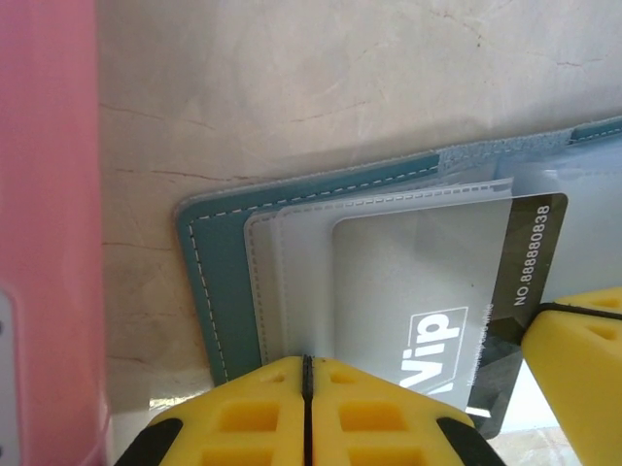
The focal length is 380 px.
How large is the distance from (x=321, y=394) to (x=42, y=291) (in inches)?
2.03

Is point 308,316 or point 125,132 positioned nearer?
point 125,132

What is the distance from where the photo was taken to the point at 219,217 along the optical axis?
0.240ft

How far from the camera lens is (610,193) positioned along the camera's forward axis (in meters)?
0.096

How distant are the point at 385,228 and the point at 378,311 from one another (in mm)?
21

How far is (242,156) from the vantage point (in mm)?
71

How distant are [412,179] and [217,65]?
0.149ft

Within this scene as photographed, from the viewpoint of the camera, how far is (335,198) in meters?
0.077

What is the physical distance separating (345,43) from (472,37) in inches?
1.21

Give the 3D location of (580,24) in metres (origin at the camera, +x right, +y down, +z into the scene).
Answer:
(0.066, -0.050, 0.090)

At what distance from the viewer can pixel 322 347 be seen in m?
0.090

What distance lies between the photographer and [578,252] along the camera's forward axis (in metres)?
0.096

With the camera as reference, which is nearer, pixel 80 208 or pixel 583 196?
pixel 80 208

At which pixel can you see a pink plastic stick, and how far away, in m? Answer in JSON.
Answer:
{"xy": [49, 243], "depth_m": 0.062}

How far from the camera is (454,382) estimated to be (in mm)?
106

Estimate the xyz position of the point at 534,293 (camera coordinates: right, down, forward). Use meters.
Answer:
(0.058, 0.015, 0.096)

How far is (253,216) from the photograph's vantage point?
0.074 meters
